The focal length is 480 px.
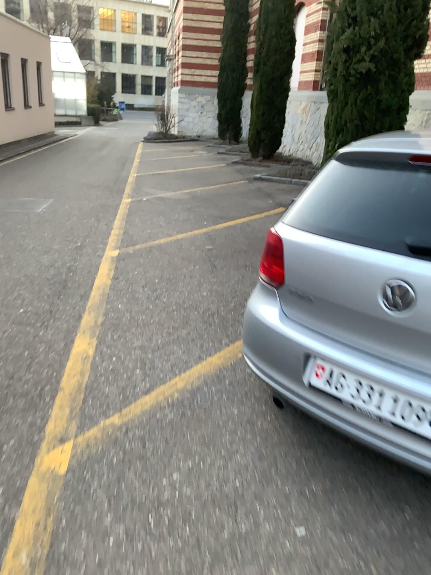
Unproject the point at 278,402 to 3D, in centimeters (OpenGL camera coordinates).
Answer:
(34, -65, -258)

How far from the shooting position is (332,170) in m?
2.12

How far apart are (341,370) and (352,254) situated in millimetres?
444

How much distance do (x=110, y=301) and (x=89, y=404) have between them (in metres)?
1.40

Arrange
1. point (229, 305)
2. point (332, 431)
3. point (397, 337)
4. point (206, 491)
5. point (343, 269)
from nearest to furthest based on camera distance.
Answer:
point (397, 337)
point (343, 269)
point (206, 491)
point (332, 431)
point (229, 305)

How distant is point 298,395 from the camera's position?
2129 millimetres

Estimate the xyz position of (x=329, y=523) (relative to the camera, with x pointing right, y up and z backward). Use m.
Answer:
(0.44, -0.92, -1.82)

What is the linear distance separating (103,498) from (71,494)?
0.45 ft

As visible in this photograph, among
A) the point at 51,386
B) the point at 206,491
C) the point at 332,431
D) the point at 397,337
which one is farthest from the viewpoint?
the point at 51,386

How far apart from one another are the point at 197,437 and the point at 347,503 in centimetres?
74

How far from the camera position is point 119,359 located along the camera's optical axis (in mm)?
2961

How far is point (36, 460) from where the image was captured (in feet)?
6.85

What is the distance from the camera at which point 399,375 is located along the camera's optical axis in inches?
63.6

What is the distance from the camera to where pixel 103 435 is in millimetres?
2270

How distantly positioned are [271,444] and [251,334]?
545 mm

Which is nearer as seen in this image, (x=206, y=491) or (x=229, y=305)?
(x=206, y=491)

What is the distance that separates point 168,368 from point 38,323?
3.65ft

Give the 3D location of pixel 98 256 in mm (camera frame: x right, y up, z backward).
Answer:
(-1168, 253, -4816)

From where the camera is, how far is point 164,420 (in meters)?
2.42

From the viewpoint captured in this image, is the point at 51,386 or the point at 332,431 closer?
the point at 332,431

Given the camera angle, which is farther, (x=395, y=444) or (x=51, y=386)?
(x=51, y=386)

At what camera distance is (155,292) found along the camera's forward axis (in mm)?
4023

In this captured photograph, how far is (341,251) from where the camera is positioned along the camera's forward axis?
1819mm
